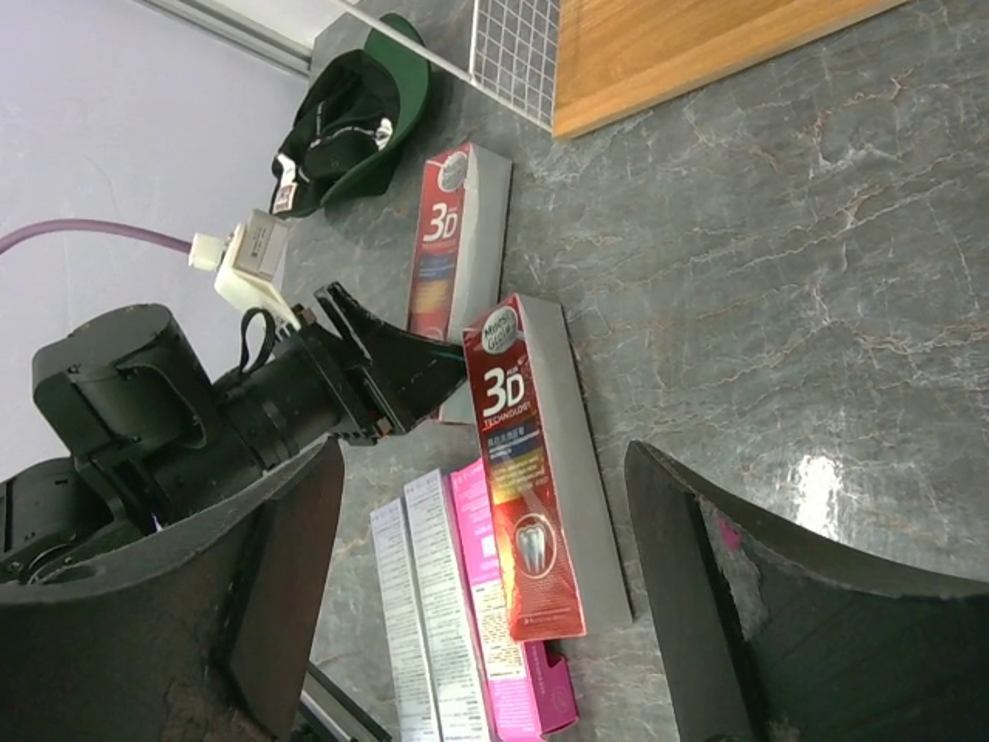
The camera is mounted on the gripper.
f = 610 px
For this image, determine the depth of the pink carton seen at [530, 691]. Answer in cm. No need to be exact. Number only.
33
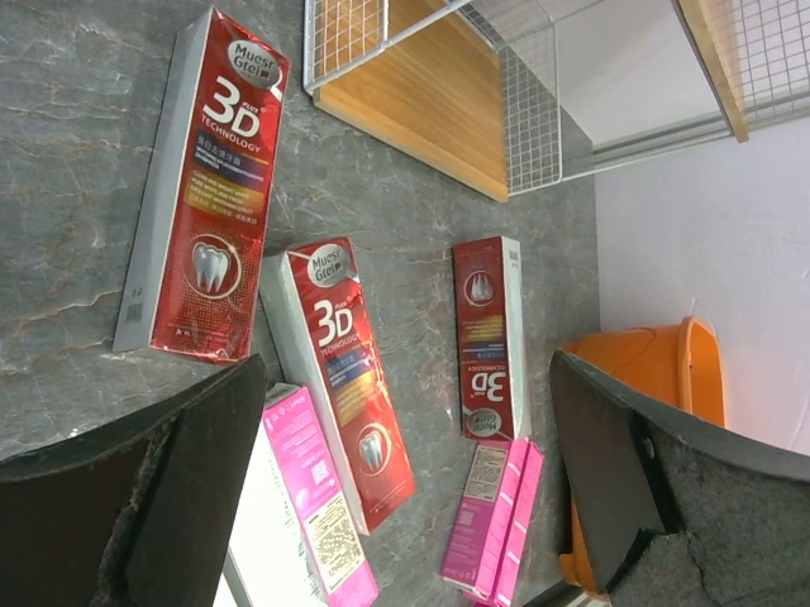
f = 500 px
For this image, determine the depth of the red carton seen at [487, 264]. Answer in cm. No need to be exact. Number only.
48
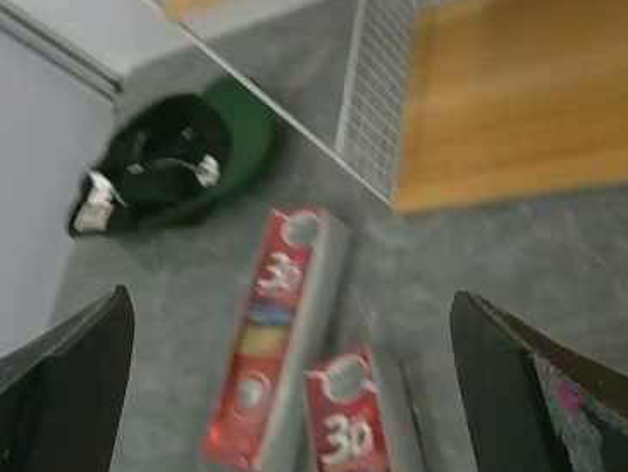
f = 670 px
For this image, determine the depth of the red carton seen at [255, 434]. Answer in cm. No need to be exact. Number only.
46
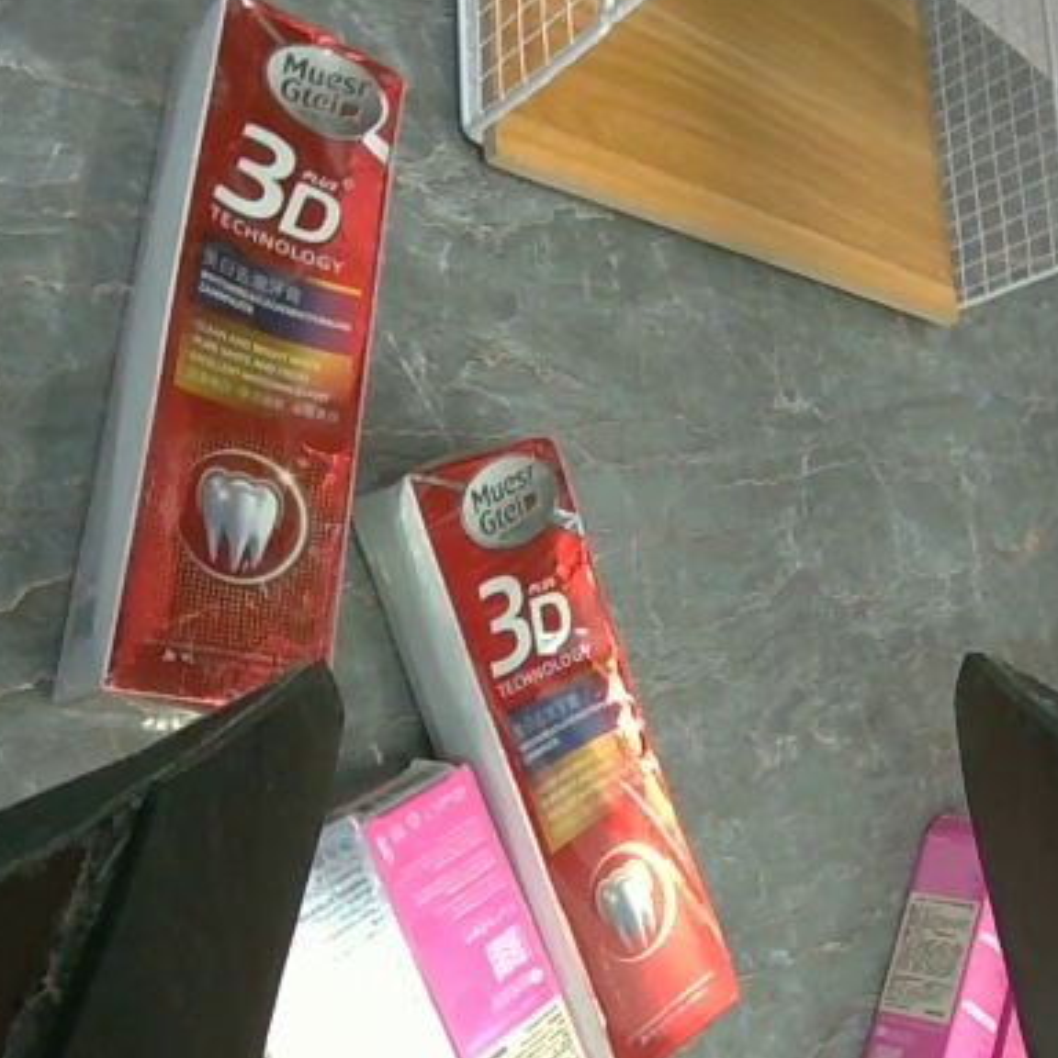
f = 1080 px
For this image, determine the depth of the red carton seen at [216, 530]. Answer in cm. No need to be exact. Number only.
27
